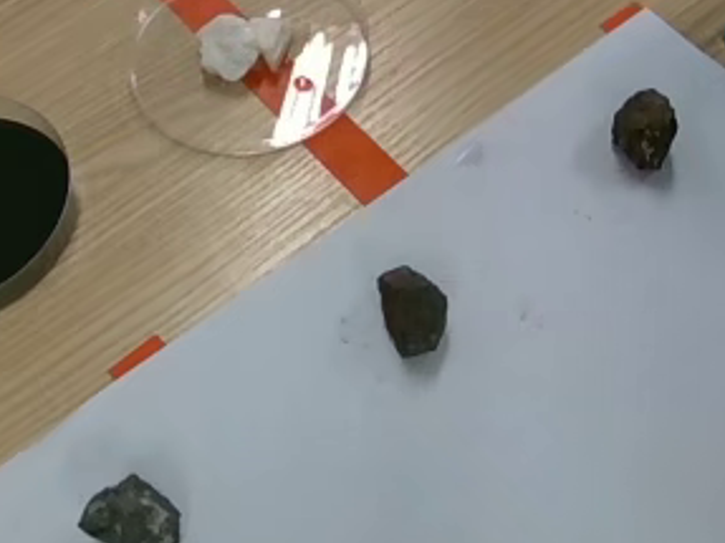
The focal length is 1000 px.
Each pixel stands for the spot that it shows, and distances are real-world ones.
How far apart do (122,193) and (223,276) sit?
51 millimetres

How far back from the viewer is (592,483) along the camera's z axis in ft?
0.97

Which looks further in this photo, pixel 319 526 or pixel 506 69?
pixel 506 69

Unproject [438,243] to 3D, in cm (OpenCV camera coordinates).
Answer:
(2.4, -0.9, 33.2)

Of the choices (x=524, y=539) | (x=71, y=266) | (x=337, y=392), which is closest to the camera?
(x=524, y=539)

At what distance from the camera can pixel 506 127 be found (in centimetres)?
35.3

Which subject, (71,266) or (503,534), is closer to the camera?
(503,534)

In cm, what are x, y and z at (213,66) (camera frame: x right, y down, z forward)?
(-5.4, -7.5, 35.6)

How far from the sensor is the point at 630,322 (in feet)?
1.04

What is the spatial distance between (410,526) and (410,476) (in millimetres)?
15

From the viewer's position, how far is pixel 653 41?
1.213ft

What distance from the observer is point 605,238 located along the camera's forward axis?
33.2cm

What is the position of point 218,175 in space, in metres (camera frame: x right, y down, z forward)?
(-0.051, -0.034, 0.346)

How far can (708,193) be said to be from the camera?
33.9 centimetres

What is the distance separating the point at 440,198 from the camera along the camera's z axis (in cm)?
34.0

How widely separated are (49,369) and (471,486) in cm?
13.6

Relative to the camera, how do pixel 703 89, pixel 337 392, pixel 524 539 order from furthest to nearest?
pixel 703 89
pixel 337 392
pixel 524 539

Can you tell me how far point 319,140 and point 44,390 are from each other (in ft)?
0.42

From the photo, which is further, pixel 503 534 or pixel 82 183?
pixel 82 183

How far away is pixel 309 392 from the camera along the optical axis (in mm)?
308

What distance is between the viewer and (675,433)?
0.30 m

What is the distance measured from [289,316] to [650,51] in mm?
165
